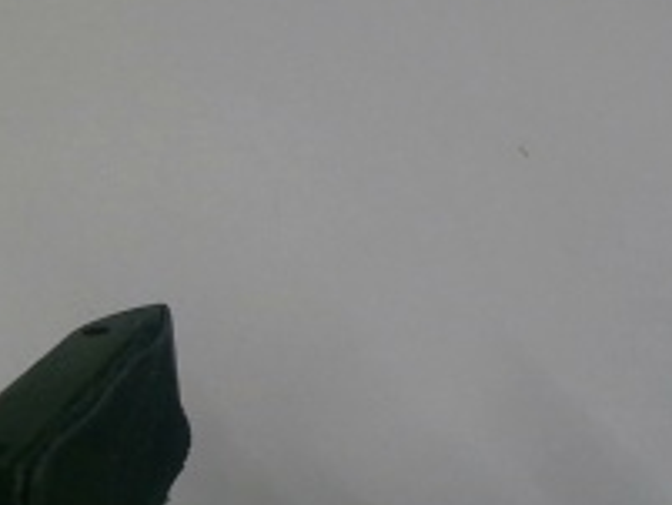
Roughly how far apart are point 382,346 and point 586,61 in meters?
0.165

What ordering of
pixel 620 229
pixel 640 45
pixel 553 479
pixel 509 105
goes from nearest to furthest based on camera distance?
pixel 553 479
pixel 620 229
pixel 509 105
pixel 640 45

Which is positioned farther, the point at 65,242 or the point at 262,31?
the point at 262,31

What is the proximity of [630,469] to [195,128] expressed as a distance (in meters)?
0.130

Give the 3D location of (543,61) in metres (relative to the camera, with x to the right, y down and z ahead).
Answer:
(0.074, -0.068, 0.257)

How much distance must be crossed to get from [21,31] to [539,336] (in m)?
0.149

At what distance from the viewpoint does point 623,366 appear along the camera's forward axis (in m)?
0.171

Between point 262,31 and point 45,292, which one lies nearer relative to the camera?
point 45,292

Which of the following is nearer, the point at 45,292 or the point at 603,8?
the point at 45,292

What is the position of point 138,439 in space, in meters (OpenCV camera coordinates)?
(-0.022, 0.021, 0.082)

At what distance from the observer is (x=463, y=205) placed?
0.194 m

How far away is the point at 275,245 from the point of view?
16.8 centimetres

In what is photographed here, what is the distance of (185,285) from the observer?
6.07 inches

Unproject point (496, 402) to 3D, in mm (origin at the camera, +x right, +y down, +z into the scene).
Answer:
(35, 33, 154)

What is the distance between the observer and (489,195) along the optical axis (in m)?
0.200

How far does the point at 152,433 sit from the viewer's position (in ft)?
0.280

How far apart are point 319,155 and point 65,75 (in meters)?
0.064

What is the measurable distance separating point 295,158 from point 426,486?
9.0 cm

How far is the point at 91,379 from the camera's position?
0.250 feet

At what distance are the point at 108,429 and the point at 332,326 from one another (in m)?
0.085

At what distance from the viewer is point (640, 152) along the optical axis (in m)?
0.235

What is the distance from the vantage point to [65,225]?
0.157 meters

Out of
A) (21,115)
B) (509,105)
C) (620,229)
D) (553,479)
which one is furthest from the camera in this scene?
(509,105)
